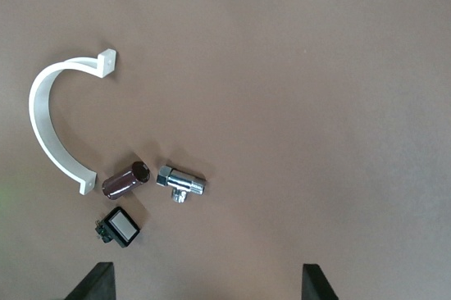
Which is nearer to bumping into the top border of the picture: the brown cylinder at x=135, y=175 or the white curved clamp?
=> the white curved clamp
If the left and right halves of the photo were swapped, would the white curved clamp end up in the right half?
=> yes
Would taping a card over the left half of the image leave the white curved clamp mostly uncovered?
=> no
